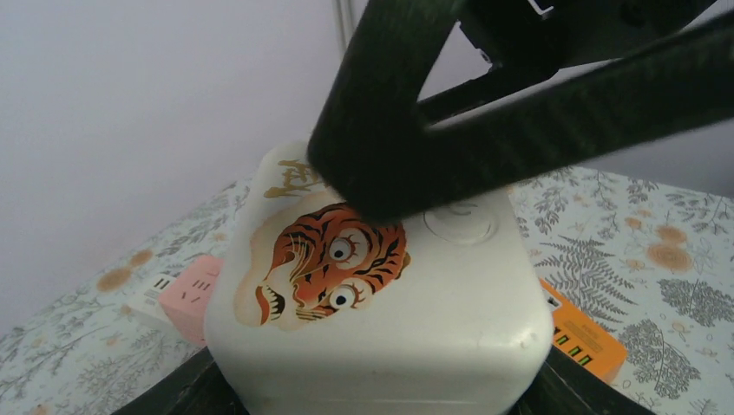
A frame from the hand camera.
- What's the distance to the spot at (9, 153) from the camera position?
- It's about 15.1 in away.
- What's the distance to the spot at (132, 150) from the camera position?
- It's about 18.9 in away.
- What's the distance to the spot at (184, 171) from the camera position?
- It's about 21.6 in away.
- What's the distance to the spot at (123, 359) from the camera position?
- It's about 15.1 in away.
